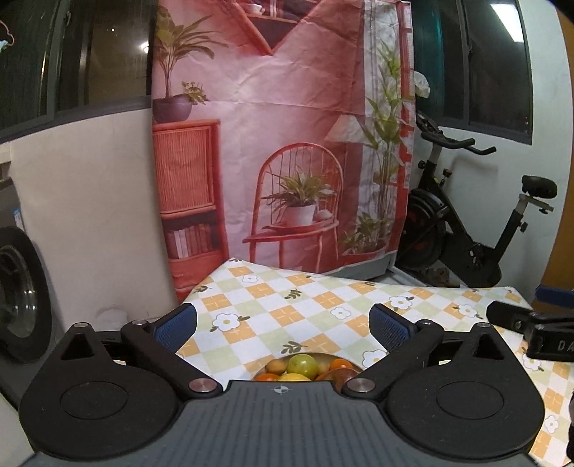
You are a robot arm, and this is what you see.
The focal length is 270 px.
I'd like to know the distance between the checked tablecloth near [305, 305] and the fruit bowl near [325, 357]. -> approximately 180 millimetres
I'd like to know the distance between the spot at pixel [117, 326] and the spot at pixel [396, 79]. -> approximately 1808 millimetres
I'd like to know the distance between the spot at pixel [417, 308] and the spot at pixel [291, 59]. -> approximately 901 millimetres
